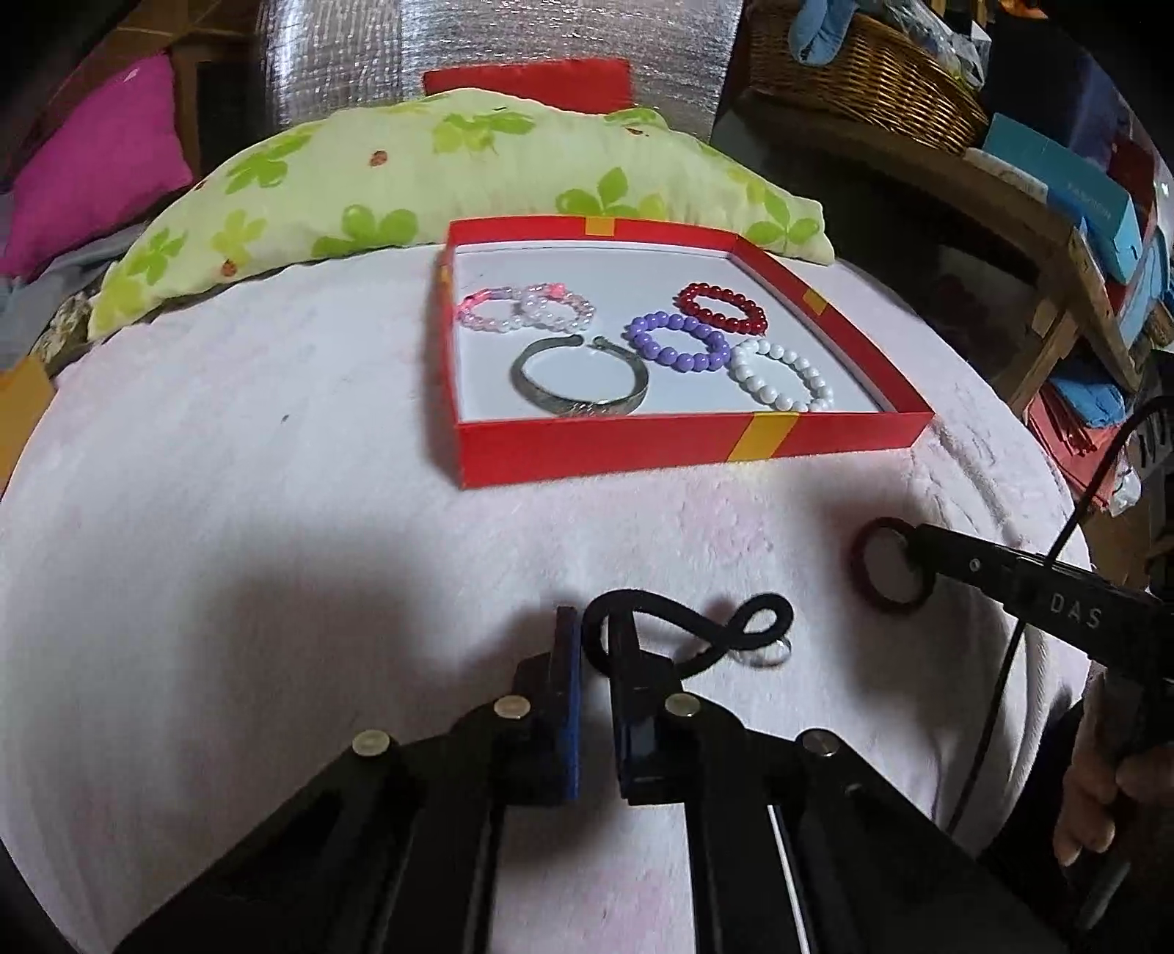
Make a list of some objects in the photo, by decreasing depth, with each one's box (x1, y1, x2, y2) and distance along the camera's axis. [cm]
green floral pillow: [89, 90, 834, 339], 28.2 cm
red bead bracelet: [674, 283, 768, 335], 26.7 cm
purple bead bracelet: [625, 311, 731, 372], 22.9 cm
white bead bracelet: [729, 339, 834, 412], 22.1 cm
silver bangle: [510, 334, 649, 417], 18.9 cm
silver ring: [731, 636, 792, 669], 13.9 cm

